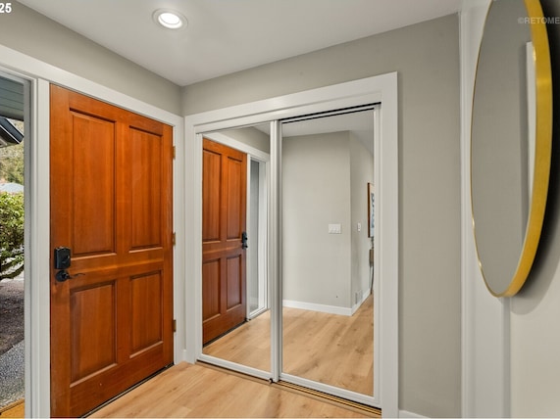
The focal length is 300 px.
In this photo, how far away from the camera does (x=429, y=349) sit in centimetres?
173

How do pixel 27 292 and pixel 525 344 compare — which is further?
pixel 27 292

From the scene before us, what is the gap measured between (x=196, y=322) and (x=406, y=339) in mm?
1706

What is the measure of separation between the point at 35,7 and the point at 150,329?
86.8 inches

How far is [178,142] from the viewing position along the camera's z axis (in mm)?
2598

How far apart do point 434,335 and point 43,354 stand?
7.38ft

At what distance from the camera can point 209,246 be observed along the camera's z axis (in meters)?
2.61

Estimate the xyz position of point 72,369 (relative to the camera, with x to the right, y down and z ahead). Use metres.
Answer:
(-1.28, 0.99, 1.83)

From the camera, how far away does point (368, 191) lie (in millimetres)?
2055

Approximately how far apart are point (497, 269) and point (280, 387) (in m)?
1.80

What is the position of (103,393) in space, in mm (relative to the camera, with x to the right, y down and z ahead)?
(-1177, 1226, 1982)

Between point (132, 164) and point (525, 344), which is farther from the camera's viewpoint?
point (132, 164)

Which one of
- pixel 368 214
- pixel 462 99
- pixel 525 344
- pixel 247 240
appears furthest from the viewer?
pixel 247 240

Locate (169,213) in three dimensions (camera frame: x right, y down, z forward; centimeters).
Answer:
(-93, 4, 248)

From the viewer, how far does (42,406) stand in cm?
168

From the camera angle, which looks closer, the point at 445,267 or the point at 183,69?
the point at 445,267

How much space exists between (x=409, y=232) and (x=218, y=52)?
1.80 metres

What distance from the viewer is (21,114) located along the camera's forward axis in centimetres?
279

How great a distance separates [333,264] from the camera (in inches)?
88.4

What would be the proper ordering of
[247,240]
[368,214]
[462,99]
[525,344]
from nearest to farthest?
[525,344] → [462,99] → [368,214] → [247,240]

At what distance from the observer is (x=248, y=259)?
8.19 ft

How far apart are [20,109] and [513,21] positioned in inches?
139

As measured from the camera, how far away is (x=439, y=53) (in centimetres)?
173
